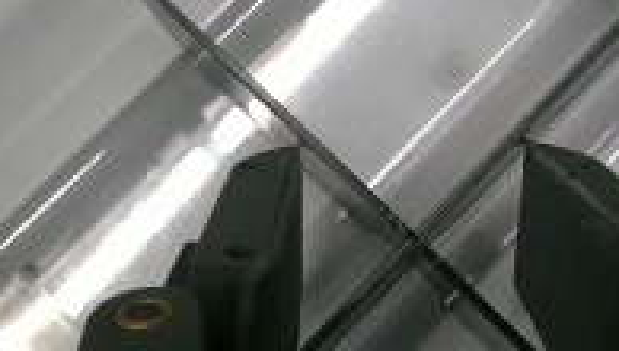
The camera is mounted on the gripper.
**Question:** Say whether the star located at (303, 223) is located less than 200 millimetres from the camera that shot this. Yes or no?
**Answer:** No star visible

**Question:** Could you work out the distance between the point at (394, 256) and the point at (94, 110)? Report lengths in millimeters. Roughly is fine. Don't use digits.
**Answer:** Sixty millimetres

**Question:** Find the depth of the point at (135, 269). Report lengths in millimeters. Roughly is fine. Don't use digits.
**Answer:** One hundred twenty-one millimetres

